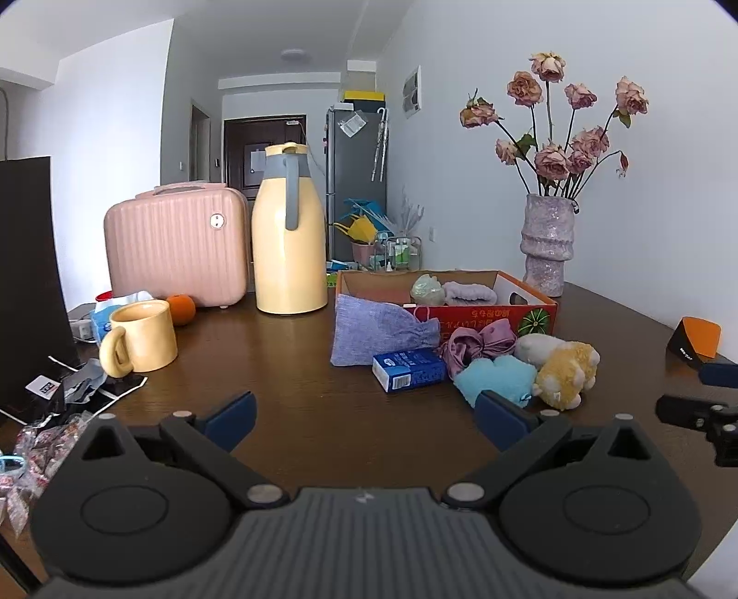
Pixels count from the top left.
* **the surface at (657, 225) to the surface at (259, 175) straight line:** 4793 mm
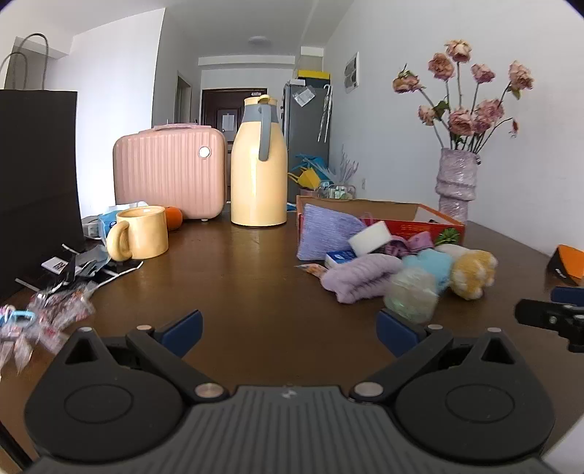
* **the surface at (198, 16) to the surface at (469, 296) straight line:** 3705 mm
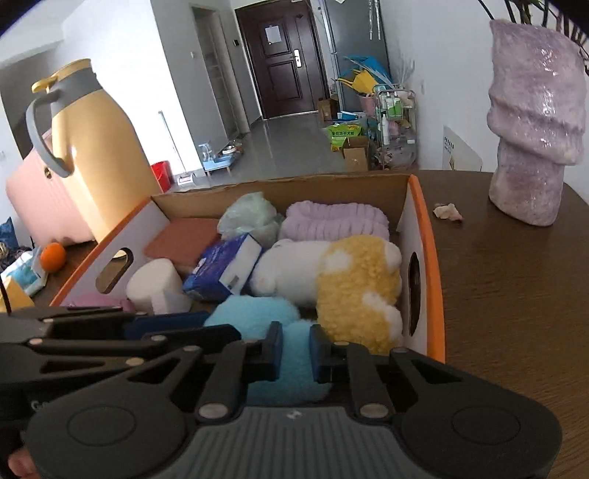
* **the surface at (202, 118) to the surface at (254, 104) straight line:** 1756 mm
